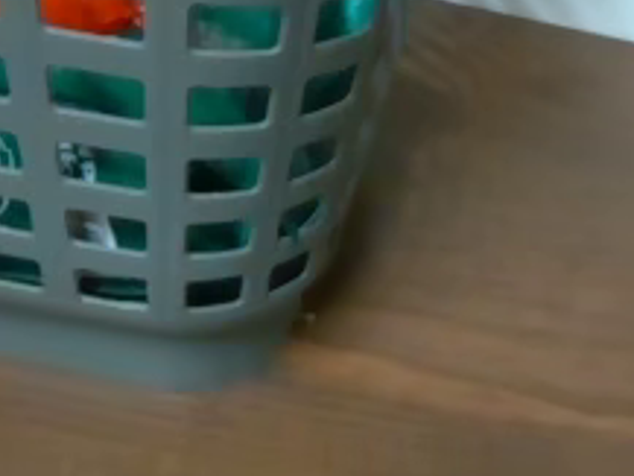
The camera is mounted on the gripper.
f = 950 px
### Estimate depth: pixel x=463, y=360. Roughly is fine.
Measured from the camera, pixel x=463, y=360 is 0.35 m away.

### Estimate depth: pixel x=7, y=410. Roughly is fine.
Measured from the camera, pixel x=7, y=410 is 0.32 m away.

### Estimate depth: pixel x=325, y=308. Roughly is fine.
Measured from the camera, pixel x=325, y=308 is 0.36 m away.

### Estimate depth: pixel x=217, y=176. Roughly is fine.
Measured from the camera, pixel x=217, y=176 is 0.26 m away.

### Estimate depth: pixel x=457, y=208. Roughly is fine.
Measured from the camera, pixel x=457, y=208 is 0.42 m away.

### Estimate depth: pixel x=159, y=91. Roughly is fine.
Measured from the camera, pixel x=159, y=91 is 0.24 m away.

